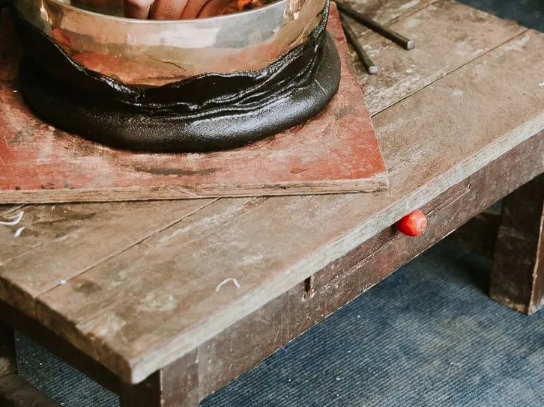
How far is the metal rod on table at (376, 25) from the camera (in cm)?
221.1
